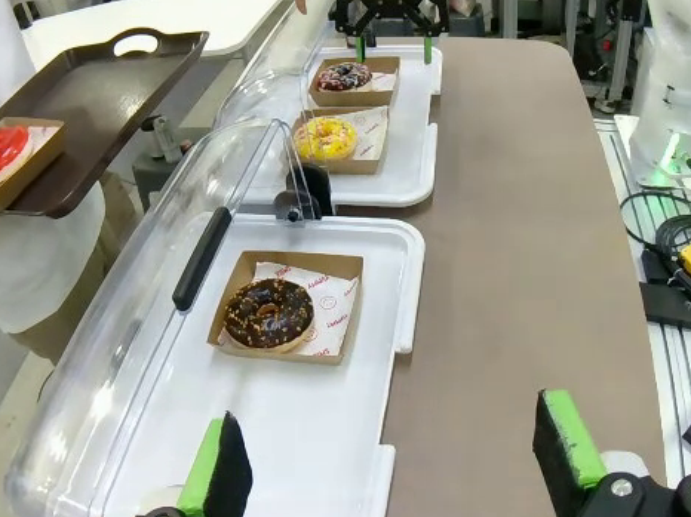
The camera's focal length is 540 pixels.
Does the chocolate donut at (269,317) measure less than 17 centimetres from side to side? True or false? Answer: true
